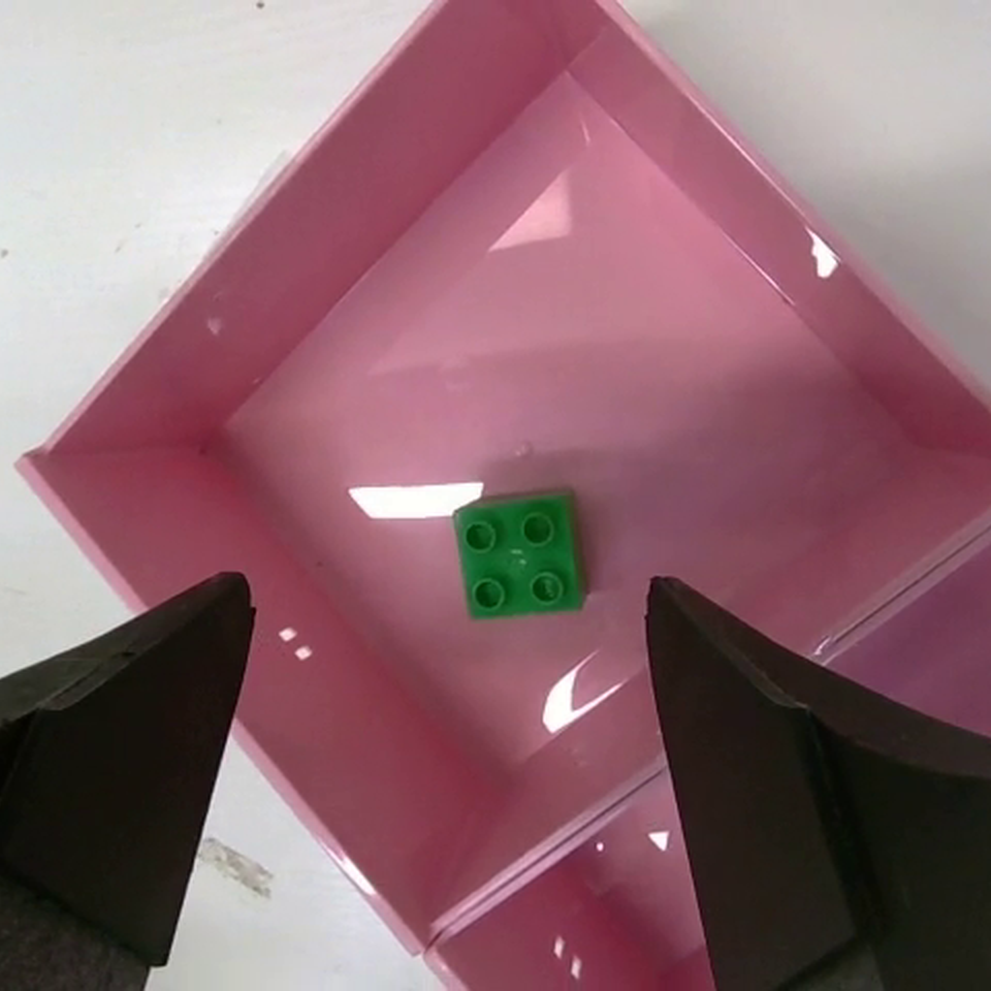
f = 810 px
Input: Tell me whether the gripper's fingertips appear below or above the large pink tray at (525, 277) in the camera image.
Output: Below
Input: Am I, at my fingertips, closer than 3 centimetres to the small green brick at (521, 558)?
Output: No
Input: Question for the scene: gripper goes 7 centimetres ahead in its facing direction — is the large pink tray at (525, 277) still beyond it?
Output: Yes
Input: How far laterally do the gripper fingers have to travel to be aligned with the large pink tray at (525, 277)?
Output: 1.9 centimetres to the right
